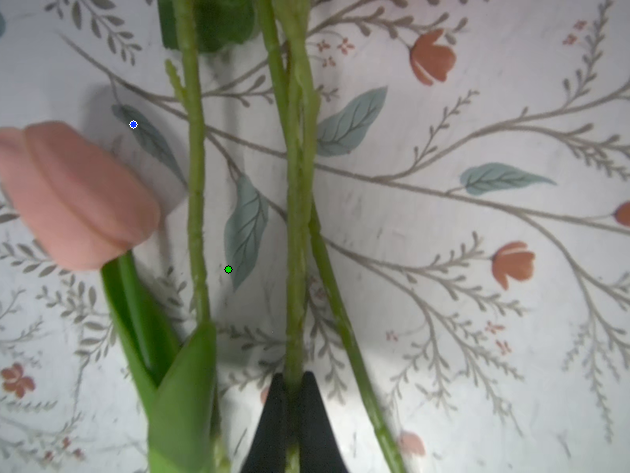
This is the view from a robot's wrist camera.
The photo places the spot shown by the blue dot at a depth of 4in.
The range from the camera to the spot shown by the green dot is 4in.
